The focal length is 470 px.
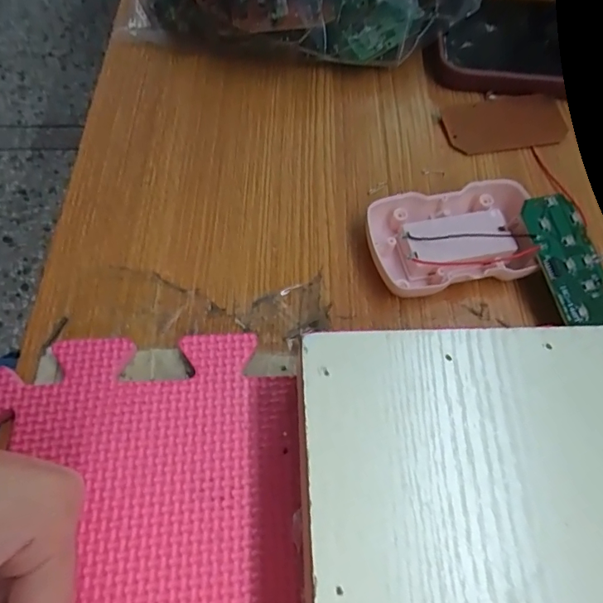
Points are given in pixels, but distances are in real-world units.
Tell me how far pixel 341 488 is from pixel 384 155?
0.198 m

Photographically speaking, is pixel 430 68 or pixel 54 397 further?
pixel 430 68

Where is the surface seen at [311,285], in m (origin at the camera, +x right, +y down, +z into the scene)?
(0.005, -0.008, 0.237)

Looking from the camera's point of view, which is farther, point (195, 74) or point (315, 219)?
point (195, 74)

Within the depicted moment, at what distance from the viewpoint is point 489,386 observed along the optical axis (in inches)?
6.47

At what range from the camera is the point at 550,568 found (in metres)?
0.141

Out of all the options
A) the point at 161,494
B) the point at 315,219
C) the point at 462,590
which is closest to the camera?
the point at 462,590

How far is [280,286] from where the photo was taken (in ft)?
0.780

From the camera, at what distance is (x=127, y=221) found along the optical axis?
0.815 ft

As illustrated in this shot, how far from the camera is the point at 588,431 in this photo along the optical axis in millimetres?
159

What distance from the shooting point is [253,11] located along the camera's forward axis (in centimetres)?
28.0

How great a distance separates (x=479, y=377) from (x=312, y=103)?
0.674 feet

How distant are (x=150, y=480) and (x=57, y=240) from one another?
13.5 centimetres

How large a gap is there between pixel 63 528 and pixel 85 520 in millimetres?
41

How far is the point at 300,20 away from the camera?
0.275 m

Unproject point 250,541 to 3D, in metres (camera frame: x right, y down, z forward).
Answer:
(-0.019, 0.092, 0.179)

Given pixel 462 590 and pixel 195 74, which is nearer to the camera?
pixel 462 590

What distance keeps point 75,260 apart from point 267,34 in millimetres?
169

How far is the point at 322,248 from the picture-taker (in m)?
0.248

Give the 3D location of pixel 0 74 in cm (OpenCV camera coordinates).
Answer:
(-84.2, -63.6, 131.1)

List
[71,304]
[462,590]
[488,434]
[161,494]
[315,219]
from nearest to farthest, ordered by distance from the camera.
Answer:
[462,590], [488,434], [161,494], [71,304], [315,219]

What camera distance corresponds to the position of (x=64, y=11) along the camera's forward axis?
54.36 inches

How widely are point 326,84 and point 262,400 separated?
213mm
